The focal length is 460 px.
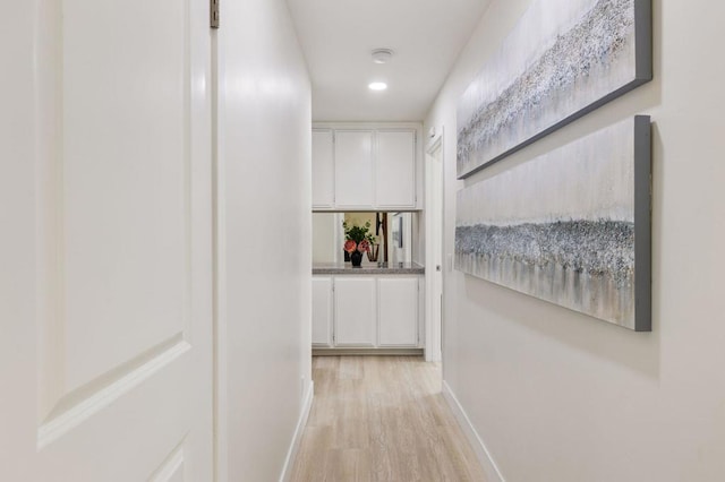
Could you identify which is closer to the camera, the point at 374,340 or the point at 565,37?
the point at 565,37

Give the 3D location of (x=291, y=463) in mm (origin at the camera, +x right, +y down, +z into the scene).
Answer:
(-359, 1130, 2359)

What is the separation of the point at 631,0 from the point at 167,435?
4.40 ft

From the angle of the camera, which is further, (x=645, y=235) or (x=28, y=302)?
(x=645, y=235)

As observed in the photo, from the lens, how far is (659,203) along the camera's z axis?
1.03 metres

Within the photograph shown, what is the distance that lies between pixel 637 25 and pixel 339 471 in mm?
2298

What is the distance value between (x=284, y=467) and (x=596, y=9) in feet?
7.13

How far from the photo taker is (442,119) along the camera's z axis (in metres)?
3.63

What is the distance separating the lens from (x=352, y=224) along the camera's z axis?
506 centimetres

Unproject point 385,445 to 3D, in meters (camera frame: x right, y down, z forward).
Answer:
(0.14, 1.19, 2.71)

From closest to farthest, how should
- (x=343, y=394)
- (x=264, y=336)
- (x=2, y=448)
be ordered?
(x=2, y=448), (x=264, y=336), (x=343, y=394)

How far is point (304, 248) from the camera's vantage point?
3.04 m

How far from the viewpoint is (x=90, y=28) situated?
0.59 m

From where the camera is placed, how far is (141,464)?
0.71 metres

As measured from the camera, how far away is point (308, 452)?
2.63 meters

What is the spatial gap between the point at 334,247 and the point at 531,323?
3.54 metres

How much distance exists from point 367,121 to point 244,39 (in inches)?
133

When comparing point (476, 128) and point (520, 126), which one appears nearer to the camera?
point (520, 126)

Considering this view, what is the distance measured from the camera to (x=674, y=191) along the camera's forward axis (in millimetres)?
985

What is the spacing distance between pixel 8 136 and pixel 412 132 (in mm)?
4530

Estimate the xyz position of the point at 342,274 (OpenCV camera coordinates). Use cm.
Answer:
(-19, 33, 456)

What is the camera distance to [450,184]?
3.22m

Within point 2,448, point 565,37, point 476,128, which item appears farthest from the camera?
point 476,128
